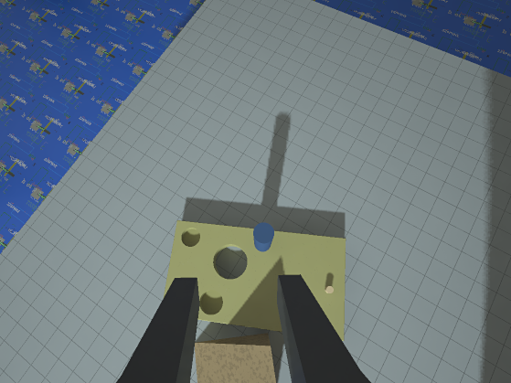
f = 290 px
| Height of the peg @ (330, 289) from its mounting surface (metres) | 0.008 meters |
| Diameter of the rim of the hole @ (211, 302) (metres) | 0.025 meters |
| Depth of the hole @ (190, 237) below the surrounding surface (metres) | 0.009 meters |
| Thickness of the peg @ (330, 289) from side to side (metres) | 0.007 meters |
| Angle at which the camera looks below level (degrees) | 73 degrees |
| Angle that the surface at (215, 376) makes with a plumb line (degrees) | 50 degrees |
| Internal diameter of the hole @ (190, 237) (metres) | 0.021 meters |
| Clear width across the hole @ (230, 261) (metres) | 0.037 meters |
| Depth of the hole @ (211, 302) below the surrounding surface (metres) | 0.010 meters |
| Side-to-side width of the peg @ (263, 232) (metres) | 0.018 meters |
